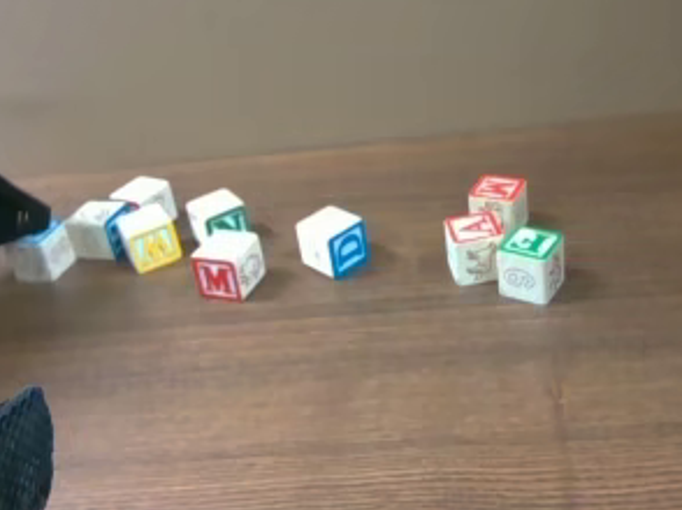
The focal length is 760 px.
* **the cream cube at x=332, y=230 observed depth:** 45.7 cm
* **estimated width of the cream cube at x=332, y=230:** 4.1 cm
